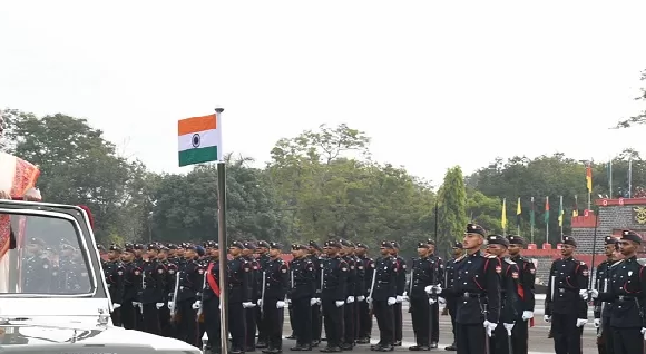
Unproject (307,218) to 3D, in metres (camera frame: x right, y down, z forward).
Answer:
(-0.87, 2.41, 78.92)

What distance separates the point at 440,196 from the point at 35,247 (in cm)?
6687

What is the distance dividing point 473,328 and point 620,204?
5131 centimetres

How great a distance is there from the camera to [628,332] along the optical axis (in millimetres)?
15187

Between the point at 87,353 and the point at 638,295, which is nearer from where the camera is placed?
the point at 87,353

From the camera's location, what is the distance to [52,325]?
699cm

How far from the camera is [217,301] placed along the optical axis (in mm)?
24006

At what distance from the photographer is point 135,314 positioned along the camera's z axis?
26.3m

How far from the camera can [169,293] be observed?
2551cm

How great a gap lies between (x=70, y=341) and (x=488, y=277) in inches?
326

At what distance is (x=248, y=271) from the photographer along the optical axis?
2479 centimetres

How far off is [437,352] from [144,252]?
6.30 meters

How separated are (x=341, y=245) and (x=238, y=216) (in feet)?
128

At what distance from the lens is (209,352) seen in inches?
968

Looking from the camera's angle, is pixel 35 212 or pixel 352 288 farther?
pixel 352 288

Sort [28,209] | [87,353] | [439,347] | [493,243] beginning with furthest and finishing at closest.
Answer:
[439,347] → [493,243] → [28,209] → [87,353]

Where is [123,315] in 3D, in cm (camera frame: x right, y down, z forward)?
(-389, 270, 2661)

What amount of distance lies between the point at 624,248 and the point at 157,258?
38.7ft

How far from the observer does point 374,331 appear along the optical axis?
3345cm

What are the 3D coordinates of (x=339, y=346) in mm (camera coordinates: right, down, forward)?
(294, 3095, 24905)

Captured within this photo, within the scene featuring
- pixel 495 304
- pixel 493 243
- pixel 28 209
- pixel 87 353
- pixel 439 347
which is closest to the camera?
pixel 87 353

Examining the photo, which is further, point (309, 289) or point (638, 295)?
point (309, 289)

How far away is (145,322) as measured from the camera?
2592 cm
